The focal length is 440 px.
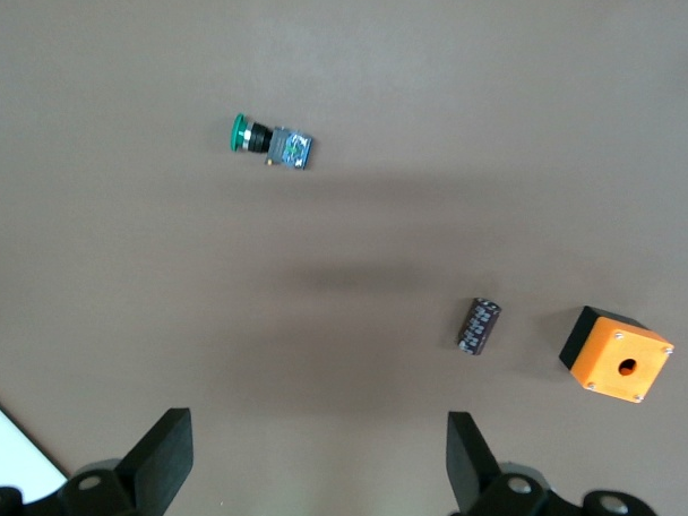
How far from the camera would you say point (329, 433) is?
57.4cm

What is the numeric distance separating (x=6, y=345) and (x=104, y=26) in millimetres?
392

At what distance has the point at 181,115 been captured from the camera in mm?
451

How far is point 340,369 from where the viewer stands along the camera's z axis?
21.37 inches

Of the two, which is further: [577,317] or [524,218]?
[577,317]

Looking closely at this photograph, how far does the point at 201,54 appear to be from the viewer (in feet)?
1.42

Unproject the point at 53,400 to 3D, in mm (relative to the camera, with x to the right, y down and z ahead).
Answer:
(-371, 182, 560)

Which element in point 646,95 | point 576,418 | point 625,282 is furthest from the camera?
point 576,418

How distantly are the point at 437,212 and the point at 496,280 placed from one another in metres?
0.11

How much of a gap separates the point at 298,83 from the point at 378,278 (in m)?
0.23

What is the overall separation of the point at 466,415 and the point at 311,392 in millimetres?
441

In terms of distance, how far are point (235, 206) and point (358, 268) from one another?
0.15 metres

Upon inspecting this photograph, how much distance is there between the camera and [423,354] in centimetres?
53.6

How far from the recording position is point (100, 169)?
468 mm

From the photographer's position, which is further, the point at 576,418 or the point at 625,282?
the point at 576,418

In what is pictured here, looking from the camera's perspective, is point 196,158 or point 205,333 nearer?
point 196,158

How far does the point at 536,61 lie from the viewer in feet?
1.41

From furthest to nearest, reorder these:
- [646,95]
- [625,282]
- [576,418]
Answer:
[576,418]
[625,282]
[646,95]

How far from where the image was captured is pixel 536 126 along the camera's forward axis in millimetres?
450

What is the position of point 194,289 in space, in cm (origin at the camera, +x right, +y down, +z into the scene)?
(-17.4, 3.6, 51.1)

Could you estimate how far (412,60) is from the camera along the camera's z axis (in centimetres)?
43.2

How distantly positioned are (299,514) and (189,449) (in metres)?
0.56

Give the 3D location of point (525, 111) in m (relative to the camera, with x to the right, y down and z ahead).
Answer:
(0.186, -0.150, 0.445)
